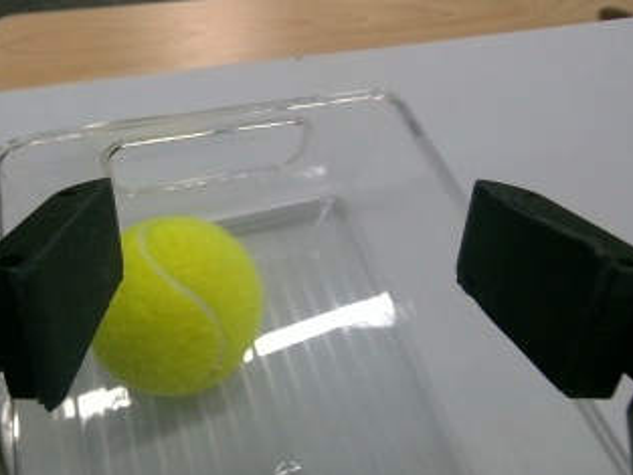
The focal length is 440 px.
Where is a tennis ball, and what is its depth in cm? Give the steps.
Position in the image: (181, 320)
Endpoints: (160, 396), (206, 222)
Size in the image = sqrt((206 - 160)**2 + (396 - 222)**2) = 180 px
Physical size ~ 6.6 cm
Distance = focal length * physical size / size in the image = 440 * 6.6 / 180 = 16.1 cm
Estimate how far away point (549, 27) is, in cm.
40.2
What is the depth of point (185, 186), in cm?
23.3
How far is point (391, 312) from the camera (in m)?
0.215
